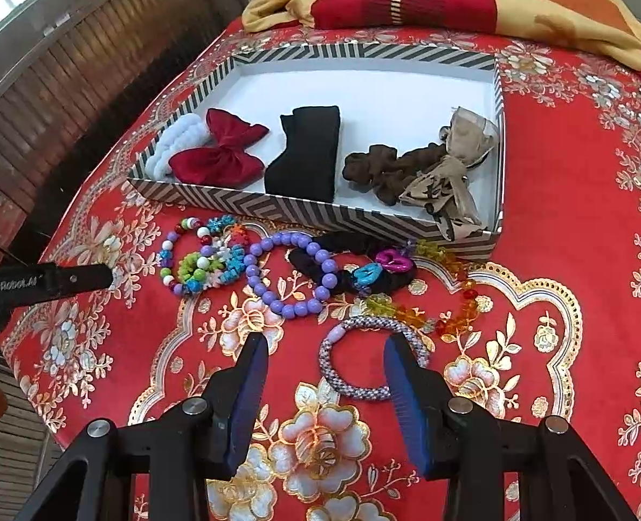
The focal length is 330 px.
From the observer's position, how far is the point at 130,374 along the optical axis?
0.226 meters

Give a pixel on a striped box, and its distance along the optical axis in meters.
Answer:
(317,211), 0.217 meters

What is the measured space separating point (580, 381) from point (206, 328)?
257 mm

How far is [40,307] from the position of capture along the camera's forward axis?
0.299 metres

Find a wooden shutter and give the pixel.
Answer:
(64, 53)

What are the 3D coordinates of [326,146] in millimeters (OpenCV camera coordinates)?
(5, -87, 244)

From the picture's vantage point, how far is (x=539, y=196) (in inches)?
8.43

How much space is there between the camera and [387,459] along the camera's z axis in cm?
16.1

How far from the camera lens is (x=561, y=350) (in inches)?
6.35

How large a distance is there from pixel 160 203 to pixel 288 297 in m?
0.185

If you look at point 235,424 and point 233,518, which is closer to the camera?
point 235,424

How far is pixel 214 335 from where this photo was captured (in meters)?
0.225

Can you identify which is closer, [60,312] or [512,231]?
[512,231]

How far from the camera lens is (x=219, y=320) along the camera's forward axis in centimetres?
23.0

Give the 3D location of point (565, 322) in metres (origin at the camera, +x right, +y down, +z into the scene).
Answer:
(0.157, 0.040, 0.168)

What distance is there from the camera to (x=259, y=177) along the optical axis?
28.5 centimetres

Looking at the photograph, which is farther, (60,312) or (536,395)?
(60,312)

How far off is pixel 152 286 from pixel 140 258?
39 mm

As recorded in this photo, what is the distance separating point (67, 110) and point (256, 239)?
0.478 m
